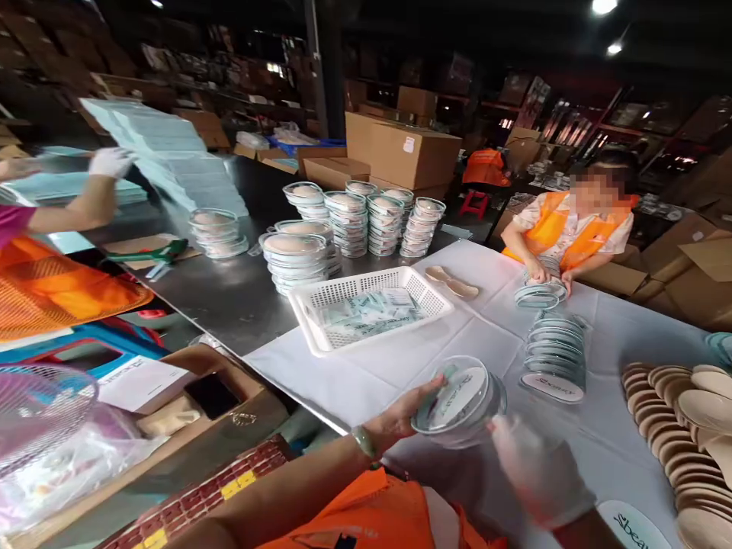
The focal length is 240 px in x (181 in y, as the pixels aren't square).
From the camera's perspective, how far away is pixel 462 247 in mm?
1211

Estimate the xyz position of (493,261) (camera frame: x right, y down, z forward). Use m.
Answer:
(0.642, -0.094, 1.114)

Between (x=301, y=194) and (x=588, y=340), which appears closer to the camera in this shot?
(x=588, y=340)

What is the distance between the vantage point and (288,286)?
2.921 ft

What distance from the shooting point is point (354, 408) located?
1.991 feet

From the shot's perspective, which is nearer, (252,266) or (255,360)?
(255,360)

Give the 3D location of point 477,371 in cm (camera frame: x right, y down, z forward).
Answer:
(19.2, 22.7, 38.7)

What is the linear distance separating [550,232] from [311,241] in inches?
37.51

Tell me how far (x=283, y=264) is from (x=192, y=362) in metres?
0.613

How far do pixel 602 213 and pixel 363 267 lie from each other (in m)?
1.099

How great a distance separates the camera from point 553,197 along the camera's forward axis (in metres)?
0.817

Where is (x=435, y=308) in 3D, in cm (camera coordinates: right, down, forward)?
(22.7, 14.7, 76.5)

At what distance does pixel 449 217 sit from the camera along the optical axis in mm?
4107

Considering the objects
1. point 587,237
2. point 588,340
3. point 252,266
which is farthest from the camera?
point 252,266

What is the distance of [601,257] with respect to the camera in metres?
0.800

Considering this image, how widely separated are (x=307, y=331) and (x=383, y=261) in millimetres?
638

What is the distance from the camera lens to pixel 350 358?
685 millimetres

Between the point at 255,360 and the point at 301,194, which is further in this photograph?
the point at 301,194

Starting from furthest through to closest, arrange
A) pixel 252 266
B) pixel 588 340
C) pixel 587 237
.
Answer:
pixel 252 266 → pixel 587 237 → pixel 588 340

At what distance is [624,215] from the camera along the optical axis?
0.700 m

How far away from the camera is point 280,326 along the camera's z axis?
85.5 cm

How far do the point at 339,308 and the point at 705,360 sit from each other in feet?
4.665

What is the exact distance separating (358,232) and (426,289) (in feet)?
1.531
